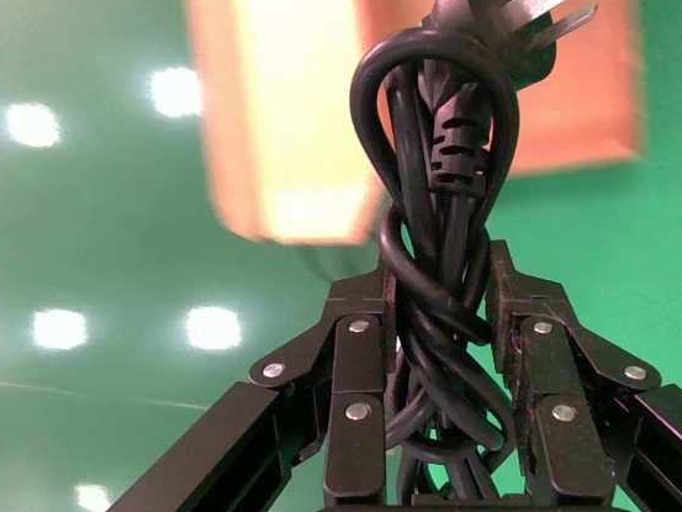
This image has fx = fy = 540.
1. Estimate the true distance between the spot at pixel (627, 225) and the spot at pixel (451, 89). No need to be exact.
313mm
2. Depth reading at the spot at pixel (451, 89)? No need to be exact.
137mm
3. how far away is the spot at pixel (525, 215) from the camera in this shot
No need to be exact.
422mm
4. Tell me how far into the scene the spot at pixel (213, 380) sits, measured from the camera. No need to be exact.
605mm
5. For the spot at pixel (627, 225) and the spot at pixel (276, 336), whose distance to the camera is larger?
the spot at pixel (276, 336)
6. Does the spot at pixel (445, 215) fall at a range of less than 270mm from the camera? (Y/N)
Y
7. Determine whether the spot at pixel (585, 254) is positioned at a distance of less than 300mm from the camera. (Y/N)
N
